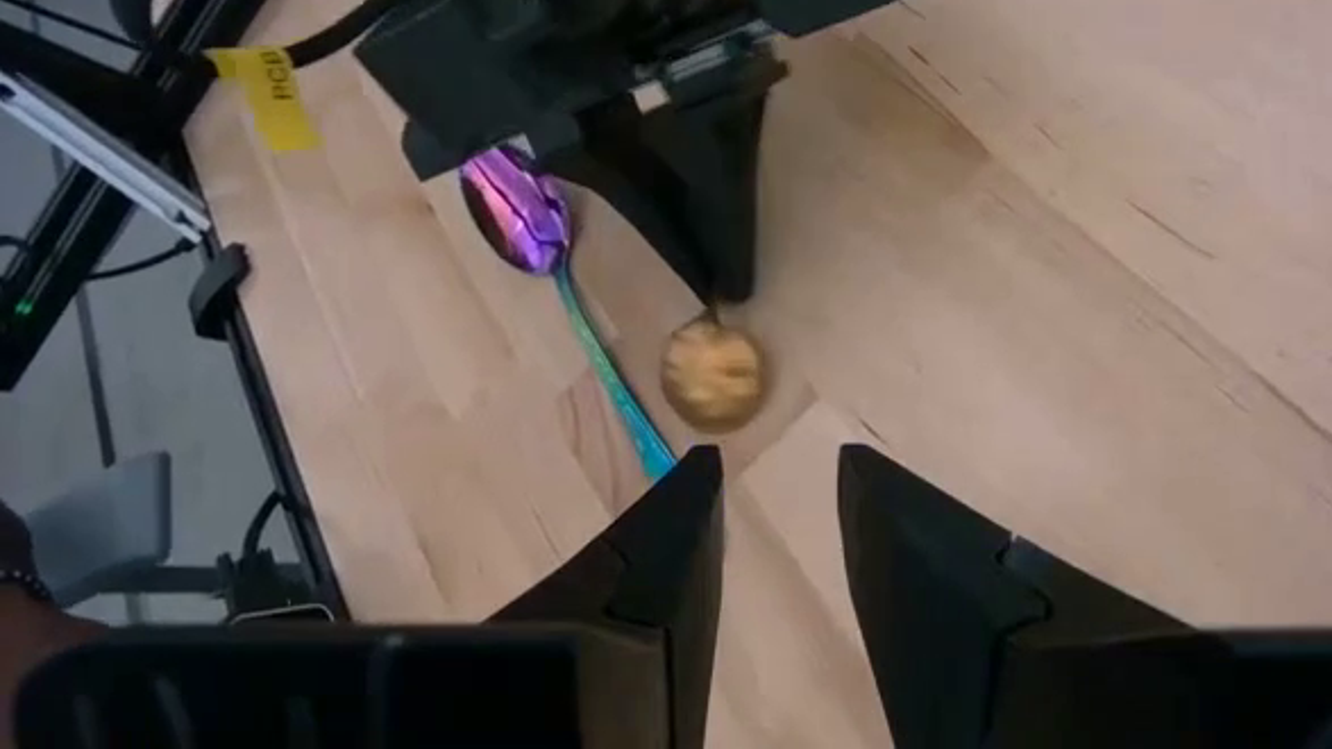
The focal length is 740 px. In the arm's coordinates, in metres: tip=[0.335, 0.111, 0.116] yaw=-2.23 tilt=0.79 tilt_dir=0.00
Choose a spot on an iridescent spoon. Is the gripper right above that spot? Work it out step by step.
Iridescent spoon: pixel (511, 196)
Going straight down, the gripper lands at: (986, 497)
Error right in the picture: about -0.174 m
Error up in the picture: about 0.125 m
Picture right, in the arm's axes = (cos(yaw), sin(yaw)) = (cos(-2.23), sin(-2.23)) = (-0.612, -0.790)
Picture up, in the arm's axes = (-sin(yaw), cos(yaw)) = (0.790, -0.612)
Move = error right * picture right + error up * picture up = -0.174 * (-0.612, -0.790) + 0.125 * (0.790, -0.612) = (0.205, 0.061) m
Goal = tip + move = (0.335, 0.111) + (0.205, 0.061) = (0.540, 0.172) m
Distance to move = sqrt(0.205^2 + 0.061^2) = 0.214 m
Lined up (within 0.02 m)? 0.214 >= 0.02, so no
